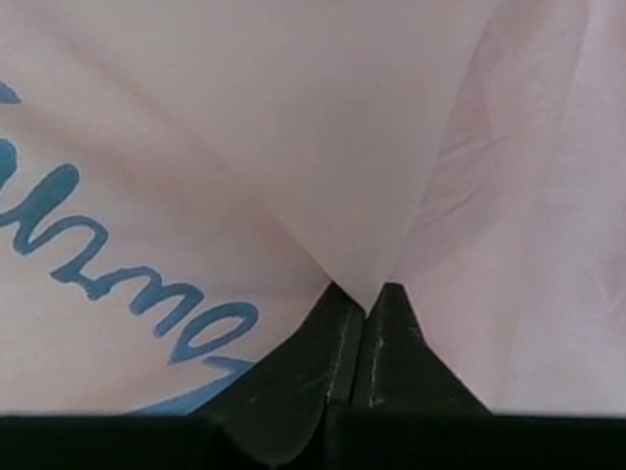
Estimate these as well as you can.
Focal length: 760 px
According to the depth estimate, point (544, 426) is 33 mm from the camera.
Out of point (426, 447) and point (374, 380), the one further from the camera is point (374, 380).
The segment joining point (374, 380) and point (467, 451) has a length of 59 mm.
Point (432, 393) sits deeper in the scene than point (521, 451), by 54 mm.
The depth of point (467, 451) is 32 mm.
